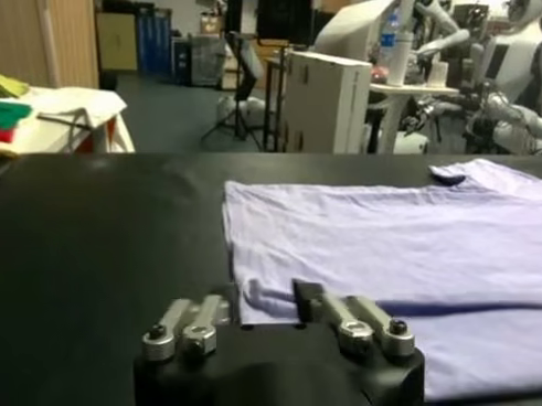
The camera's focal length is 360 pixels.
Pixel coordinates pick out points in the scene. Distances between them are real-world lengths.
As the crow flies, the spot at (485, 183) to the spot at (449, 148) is 3.35 meters.
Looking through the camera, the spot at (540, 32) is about 1.78 meters away.
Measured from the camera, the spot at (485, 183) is 0.54 meters away.
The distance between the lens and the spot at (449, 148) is 3.55 meters.
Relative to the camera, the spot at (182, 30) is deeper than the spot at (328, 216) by 6.12 meters.
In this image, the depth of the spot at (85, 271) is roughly 0.30 meters.
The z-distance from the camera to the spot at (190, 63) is 6.00 meters.
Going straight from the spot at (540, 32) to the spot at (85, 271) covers 2.24 meters.
